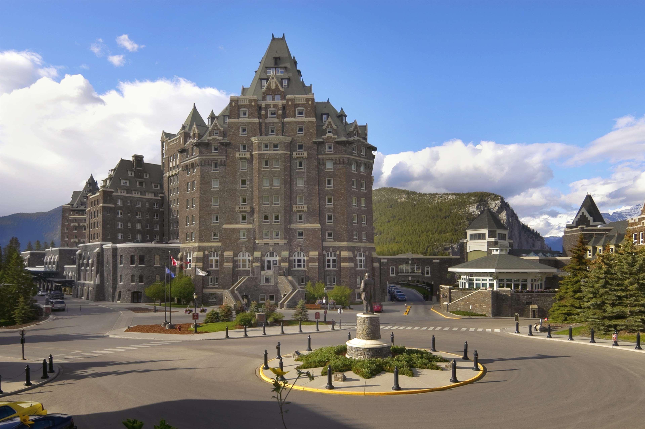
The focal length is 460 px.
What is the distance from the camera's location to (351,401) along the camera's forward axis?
18.1 metres

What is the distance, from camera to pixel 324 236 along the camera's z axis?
7325cm

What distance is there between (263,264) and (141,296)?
23.0 metres

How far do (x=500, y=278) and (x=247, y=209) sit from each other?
38.2 meters

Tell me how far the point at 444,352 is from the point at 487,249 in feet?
181

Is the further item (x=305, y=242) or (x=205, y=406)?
(x=305, y=242)

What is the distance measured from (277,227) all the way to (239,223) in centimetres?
641

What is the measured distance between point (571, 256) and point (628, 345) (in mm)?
19539

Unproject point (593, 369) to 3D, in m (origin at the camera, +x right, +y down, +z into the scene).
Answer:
(13.60, 7.80, 23.02)

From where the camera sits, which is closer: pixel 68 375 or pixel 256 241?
pixel 68 375

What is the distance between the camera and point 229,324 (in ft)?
141

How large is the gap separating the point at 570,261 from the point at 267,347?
51216mm

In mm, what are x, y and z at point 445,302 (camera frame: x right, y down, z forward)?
(16371, 11693, 60781)

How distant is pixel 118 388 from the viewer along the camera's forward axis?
2027 cm

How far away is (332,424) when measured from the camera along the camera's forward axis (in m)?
15.5

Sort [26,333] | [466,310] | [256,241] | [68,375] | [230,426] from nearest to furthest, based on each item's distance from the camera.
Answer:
[230,426] < [68,375] < [26,333] < [466,310] < [256,241]

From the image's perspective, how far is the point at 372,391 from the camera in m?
19.0

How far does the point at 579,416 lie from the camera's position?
16.0 metres

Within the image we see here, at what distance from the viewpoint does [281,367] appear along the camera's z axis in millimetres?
16875

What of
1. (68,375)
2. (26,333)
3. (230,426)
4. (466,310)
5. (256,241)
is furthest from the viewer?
(256,241)

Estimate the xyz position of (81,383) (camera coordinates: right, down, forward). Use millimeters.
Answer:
(-11248, 7878, 21391)

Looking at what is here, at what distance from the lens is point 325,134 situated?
74375 millimetres
